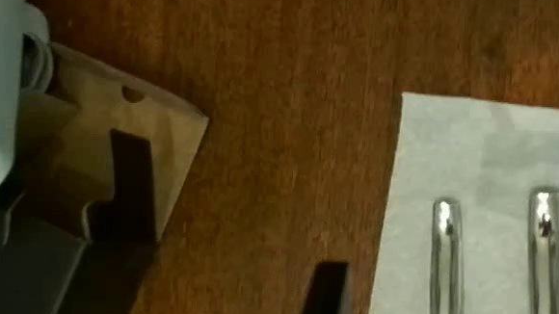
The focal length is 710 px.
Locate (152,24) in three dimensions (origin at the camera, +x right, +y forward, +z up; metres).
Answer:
(-0.061, 0.375, 0.065)

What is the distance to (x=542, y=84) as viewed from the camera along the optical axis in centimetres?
31.5

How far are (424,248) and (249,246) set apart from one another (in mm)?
85

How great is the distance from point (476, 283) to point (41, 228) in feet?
0.597

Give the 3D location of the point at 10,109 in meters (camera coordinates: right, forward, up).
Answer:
(-0.104, 0.306, 0.018)

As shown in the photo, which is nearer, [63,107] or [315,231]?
[315,231]

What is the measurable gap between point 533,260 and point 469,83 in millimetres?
88

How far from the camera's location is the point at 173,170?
0.359 m

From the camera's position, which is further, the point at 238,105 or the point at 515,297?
the point at 238,105

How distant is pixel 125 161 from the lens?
328mm

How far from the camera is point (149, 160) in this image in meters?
0.354

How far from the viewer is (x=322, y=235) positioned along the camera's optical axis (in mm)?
336

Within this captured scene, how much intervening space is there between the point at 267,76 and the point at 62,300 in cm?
14.1

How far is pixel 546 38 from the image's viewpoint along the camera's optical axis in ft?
1.039

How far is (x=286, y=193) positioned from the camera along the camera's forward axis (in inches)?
13.54

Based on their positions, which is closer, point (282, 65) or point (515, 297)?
point (515, 297)

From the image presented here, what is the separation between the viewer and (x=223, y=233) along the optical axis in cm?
35.1

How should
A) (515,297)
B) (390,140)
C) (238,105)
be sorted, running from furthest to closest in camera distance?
(238,105), (390,140), (515,297)

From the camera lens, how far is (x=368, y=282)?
32.7 cm

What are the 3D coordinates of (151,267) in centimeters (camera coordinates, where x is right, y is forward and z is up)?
(-6.1, 35.7, -5.4)

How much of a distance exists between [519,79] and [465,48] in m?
0.030

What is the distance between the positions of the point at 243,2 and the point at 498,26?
0.125 m

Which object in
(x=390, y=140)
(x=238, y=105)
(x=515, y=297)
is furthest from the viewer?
(x=238, y=105)
